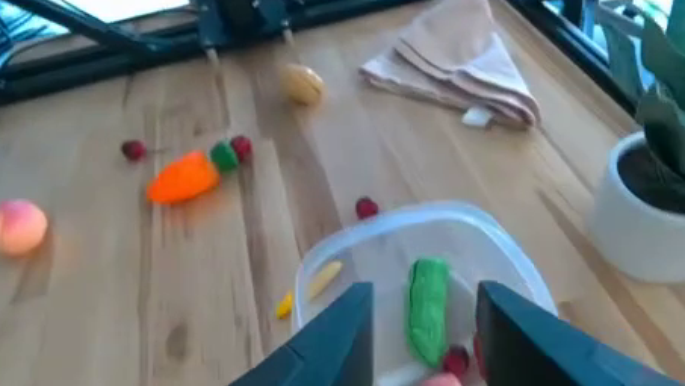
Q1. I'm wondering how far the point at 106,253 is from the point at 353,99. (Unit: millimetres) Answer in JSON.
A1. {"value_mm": 312}

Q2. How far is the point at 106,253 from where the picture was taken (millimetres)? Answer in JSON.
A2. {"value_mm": 462}

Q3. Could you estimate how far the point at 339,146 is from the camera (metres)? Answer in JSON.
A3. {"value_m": 0.534}

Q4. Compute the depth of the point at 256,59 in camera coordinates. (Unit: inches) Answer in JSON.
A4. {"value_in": 27.1}

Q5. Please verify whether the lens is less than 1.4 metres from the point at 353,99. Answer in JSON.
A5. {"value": true}

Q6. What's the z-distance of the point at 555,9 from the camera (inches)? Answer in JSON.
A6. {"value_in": 26.0}

